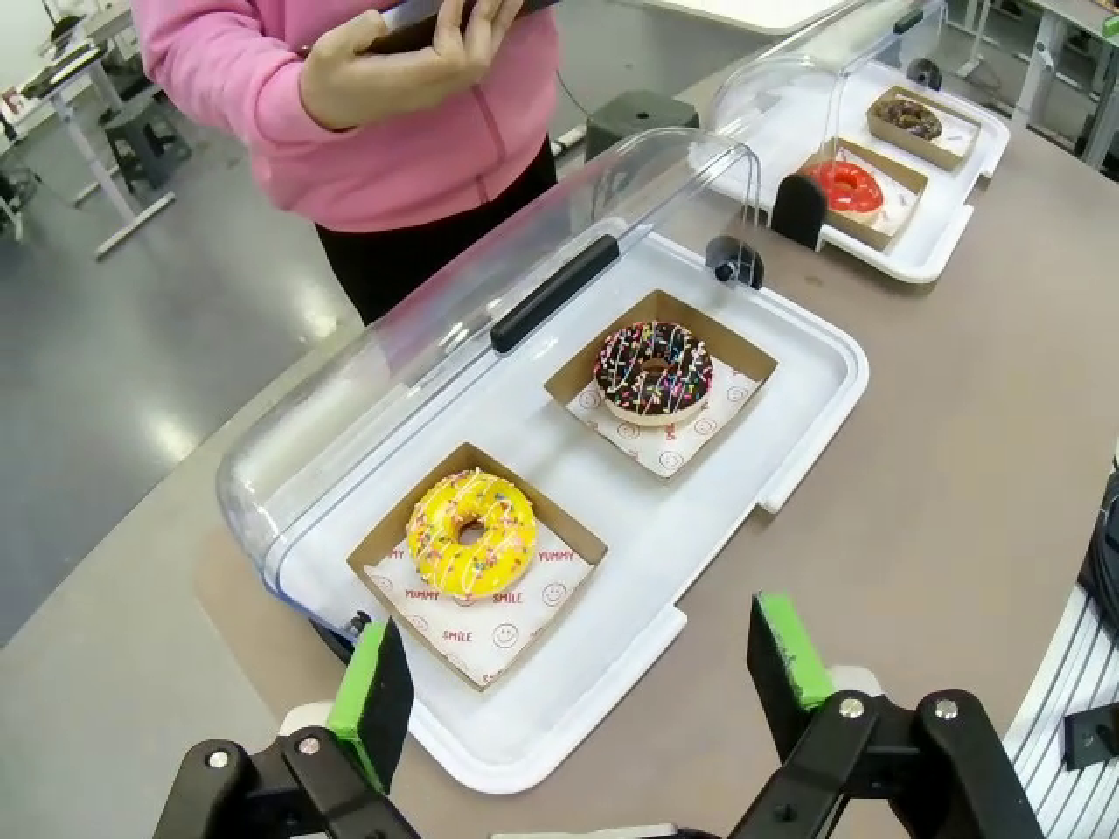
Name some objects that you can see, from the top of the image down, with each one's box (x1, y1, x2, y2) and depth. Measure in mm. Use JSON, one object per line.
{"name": "white tray with clear lid", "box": [705, 0, 1009, 283], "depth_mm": 479}
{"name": "brown cardboard tray", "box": [867, 86, 981, 171], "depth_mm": 646}
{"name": "dark gray stool", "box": [103, 87, 191, 192], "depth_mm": 2474}
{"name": "dark gray stool", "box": [586, 91, 699, 161], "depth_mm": 1630}
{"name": "chocolate sprinkle donut", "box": [874, 98, 942, 140], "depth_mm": 670}
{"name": "white tray with clear lid", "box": [219, 129, 869, 794], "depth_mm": 309}
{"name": "brown cardboard tray", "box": [797, 138, 928, 252], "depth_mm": 614}
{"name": "red donut", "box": [806, 161, 885, 215], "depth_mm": 599}
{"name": "chocolate sprinkle donut", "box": [594, 322, 713, 416], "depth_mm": 488}
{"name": "brown cardboard tray", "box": [348, 442, 607, 690], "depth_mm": 455}
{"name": "yellow donut", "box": [407, 470, 537, 600], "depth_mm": 422}

